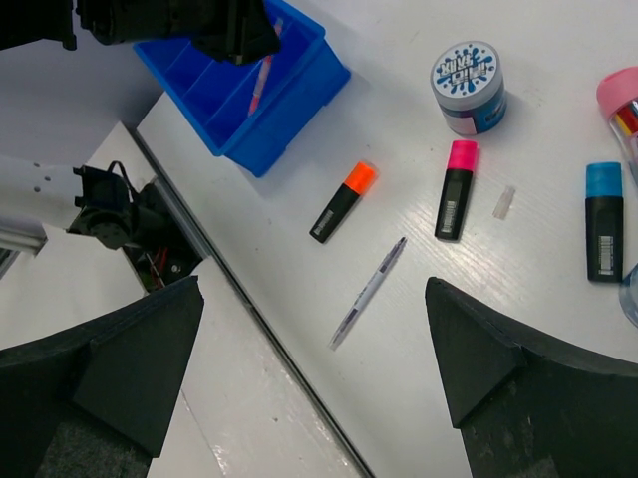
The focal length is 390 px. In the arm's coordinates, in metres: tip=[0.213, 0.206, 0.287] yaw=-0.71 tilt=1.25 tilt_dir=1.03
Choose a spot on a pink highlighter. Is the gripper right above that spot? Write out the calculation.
Pink highlighter: pixel (457, 183)
Going straight down, the gripper lands at: (453, 337)
Error right in the picture: about 0.023 m
Error up in the picture: about 0.150 m
Picture right, in the arm's axes = (cos(yaw), sin(yaw)) = (cos(-0.71), sin(-0.71)) = (0.758, -0.652)
Picture up, in the arm's axes = (-sin(yaw), cos(yaw)) = (0.652, 0.758)
Move = error right * picture right + error up * picture up = 0.023 * (0.758, -0.652) + 0.150 * (0.652, 0.758) = (0.115, 0.099) m
New position = tip + move = (0.213, 0.206) + (0.115, 0.099) = (0.328, 0.305) m
Length of the move = sqrt(0.115^2 + 0.099^2) = 0.152 m
Lined up (within 0.02 m)? 0.152 >= 0.02, so no
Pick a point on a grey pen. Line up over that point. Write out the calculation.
Grey pen: pixel (373, 284)
Going straight down, the gripper lands at: (453, 337)
Error right in the picture: about -0.078 m
Error up in the picture: about 0.060 m
Picture right, in the arm's axes = (cos(yaw), sin(yaw)) = (cos(-0.71), sin(-0.71)) = (0.758, -0.652)
Picture up, in the arm's axes = (-sin(yaw), cos(yaw)) = (0.652, 0.758)
Move = error right * picture right + error up * picture up = -0.078 * (0.758, -0.652) + 0.060 * (0.652, 0.758) = (-0.020, 0.096) m
New position = tip + move = (0.213, 0.206) + (-0.020, 0.096) = (0.193, 0.302) m
Length of the move = sqrt((-0.020)^2 + 0.096^2) = 0.098 m
Already lined up (within 0.02 m)? 0.098 >= 0.02, so no
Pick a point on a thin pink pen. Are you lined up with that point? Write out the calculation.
Thin pink pen: pixel (264, 70)
Going straight down, the gripper lands at: (453, 337)
Error right in the picture: about -0.162 m
Error up in the picture: about 0.301 m
Picture right, in the arm's axes = (cos(yaw), sin(yaw)) = (cos(-0.71), sin(-0.71)) = (0.758, -0.652)
Picture up, in the arm's axes = (-sin(yaw), cos(yaw)) = (0.652, 0.758)
Move = error right * picture right + error up * picture up = -0.162 * (0.758, -0.652) + 0.301 * (0.652, 0.758) = (0.073, 0.334) m
New position = tip + move = (0.213, 0.206) + (0.073, 0.334) = (0.286, 0.540) m
Length of the move = sqrt(0.073^2 + 0.334^2) = 0.342 m
Lined up (within 0.02 m)? 0.342 >= 0.02, so no
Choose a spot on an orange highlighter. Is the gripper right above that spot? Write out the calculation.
Orange highlighter: pixel (360, 179)
Going straight down, the gripper lands at: (453, 337)
Error right in the picture: about -0.084 m
Error up in the picture: about 0.181 m
Picture right, in the arm's axes = (cos(yaw), sin(yaw)) = (cos(-0.71), sin(-0.71)) = (0.758, -0.652)
Picture up, in the arm's axes = (-sin(yaw), cos(yaw)) = (0.652, 0.758)
Move = error right * picture right + error up * picture up = -0.084 * (0.758, -0.652) + 0.181 * (0.652, 0.758) = (0.054, 0.192) m
New position = tip + move = (0.213, 0.206) + (0.054, 0.192) = (0.267, 0.398) m
Length of the move = sqrt(0.054^2 + 0.192^2) = 0.199 m
Lined up (within 0.02 m)? 0.199 >= 0.02, so no
